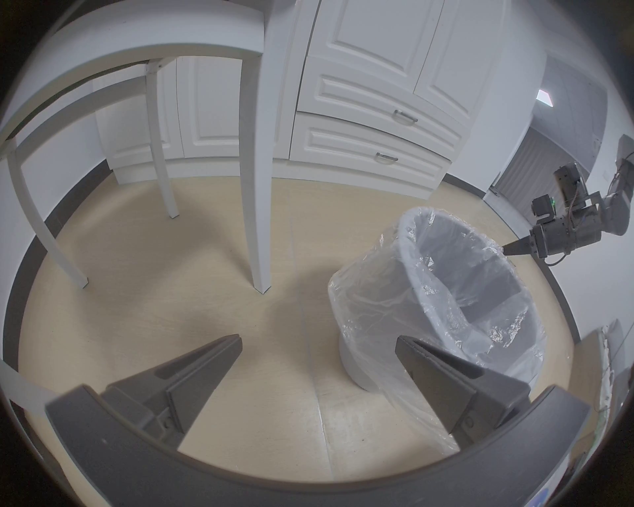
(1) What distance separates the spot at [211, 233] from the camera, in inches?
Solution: 15.9 inches.
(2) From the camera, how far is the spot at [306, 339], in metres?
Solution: 0.291 metres.
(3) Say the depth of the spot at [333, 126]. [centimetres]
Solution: 51.9 centimetres.
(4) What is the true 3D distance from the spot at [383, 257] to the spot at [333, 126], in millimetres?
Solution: 595 millimetres.
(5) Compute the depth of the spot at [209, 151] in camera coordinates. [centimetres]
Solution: 49.8 centimetres.
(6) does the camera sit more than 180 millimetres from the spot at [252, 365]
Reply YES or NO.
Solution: YES.
